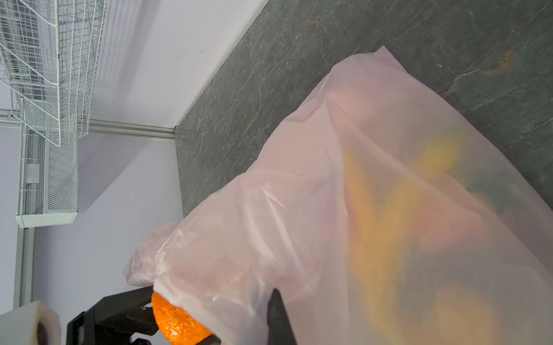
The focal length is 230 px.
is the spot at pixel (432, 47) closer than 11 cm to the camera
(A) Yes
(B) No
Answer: (B) No
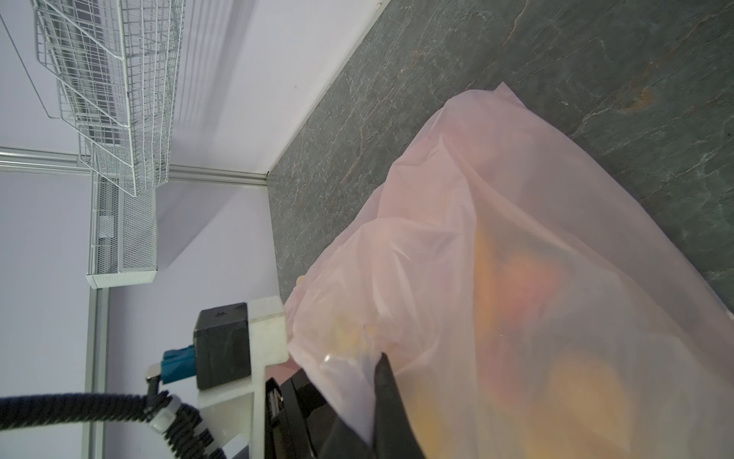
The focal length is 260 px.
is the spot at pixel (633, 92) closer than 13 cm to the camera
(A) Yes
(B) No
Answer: (B) No
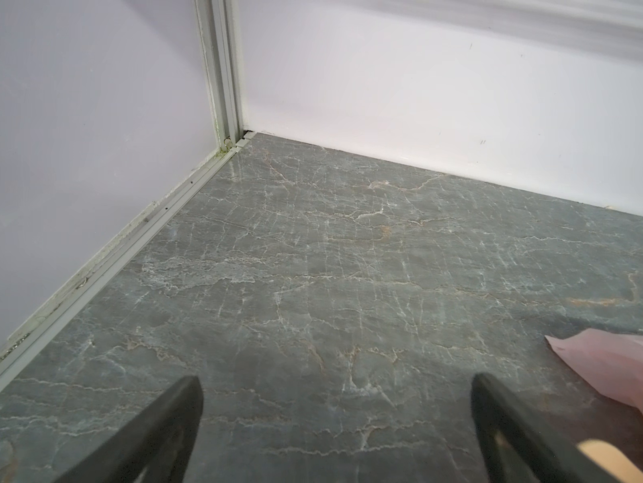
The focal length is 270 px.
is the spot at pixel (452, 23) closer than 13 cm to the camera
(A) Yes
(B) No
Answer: (B) No
